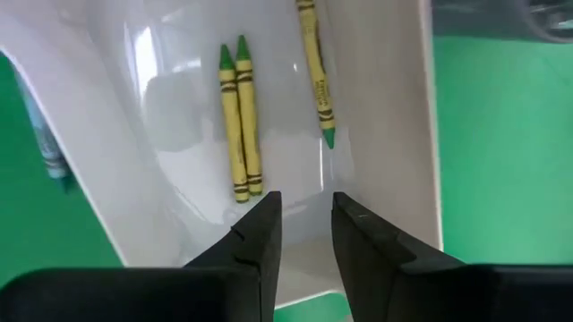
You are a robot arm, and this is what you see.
Estimate the distance between the fingertips and the yellow wax crayon at pixel 307,16.
Options: 10 centimeters | 4 centimeters | 7 centimeters
Answer: 10 centimeters
How far is it from the fingertips to the blue crayon at pixel 55,161?
Options: 15 centimeters | 23 centimeters
Answer: 15 centimeters
